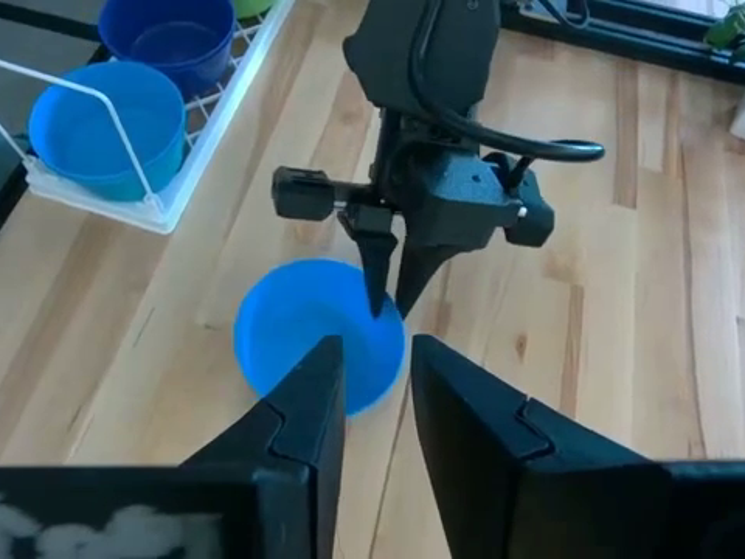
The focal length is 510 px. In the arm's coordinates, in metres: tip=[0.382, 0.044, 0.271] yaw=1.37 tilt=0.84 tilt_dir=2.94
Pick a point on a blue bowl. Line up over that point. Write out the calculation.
Blue bowl: at (306, 303)
Where the gripper would land: (351, 484)
Error right in the image ≈ -0.035 m
Error up in the image ≈ 0.125 m
Image right, in the arm's axes = (cos(yaw), sin(yaw)) = (cos(1.37), sin(1.37)) = (0.199, 0.980)
Image up, in the arm's axes = (-sin(yaw), cos(yaw)) = (-0.980, 0.199)
Move = error right × image right + error up × image up = -0.035 × (0.199, 0.980) + 0.125 × (-0.980, 0.199) = (-0.129, -0.009) m
New position = tip + move = (0.382, 0.044) + (-0.129, -0.009) = (0.253, 0.035) m
Length of the move = √((-0.129)² + (-0.009)²) = 0.129 m
Lined up before the move (within 0.02 m)? 0.129 ≥ 0.02, so no
